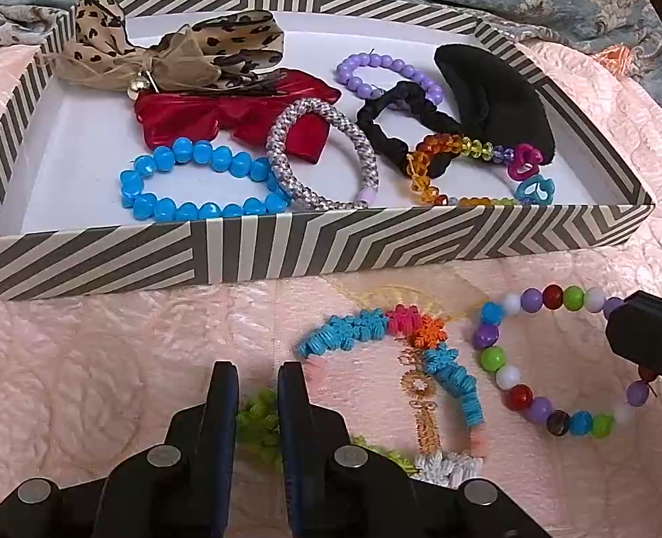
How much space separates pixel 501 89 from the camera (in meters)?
0.232

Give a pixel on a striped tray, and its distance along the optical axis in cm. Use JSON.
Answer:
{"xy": [308, 253], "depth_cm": 14.2}

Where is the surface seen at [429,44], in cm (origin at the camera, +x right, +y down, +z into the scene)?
(9.1, -19.0, 31.9)

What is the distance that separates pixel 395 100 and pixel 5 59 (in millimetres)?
268

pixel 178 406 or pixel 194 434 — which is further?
pixel 178 406

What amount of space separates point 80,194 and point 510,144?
222mm

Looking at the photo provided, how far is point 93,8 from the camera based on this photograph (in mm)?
183

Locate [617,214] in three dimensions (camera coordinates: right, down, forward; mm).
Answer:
(151, -27, 181)

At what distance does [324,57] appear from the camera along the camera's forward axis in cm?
26.6

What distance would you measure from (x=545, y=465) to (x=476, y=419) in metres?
0.035

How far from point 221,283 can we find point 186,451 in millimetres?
76

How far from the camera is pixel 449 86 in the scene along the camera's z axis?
279 millimetres

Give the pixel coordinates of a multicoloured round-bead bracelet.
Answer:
(527, 397)

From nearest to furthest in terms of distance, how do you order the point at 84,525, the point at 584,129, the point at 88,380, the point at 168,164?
the point at 84,525
the point at 88,380
the point at 168,164
the point at 584,129

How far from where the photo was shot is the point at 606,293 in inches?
7.39

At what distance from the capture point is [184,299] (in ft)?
0.461

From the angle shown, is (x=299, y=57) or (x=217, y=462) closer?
(x=217, y=462)

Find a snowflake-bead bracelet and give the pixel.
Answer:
(451, 376)

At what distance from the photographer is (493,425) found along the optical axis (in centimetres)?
13.4

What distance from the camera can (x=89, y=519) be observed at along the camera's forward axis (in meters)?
0.059
